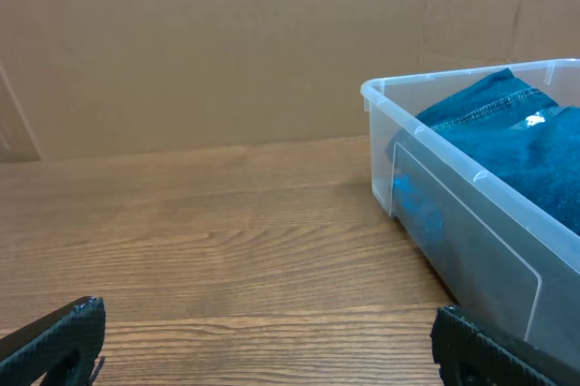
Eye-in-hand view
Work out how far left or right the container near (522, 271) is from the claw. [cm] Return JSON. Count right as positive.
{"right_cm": 14.3}

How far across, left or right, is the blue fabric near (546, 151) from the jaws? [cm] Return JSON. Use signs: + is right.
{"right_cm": 22.9}

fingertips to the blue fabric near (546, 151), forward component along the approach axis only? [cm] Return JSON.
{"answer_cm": 20.4}

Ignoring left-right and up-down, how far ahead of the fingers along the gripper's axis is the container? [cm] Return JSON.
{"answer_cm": 8.7}

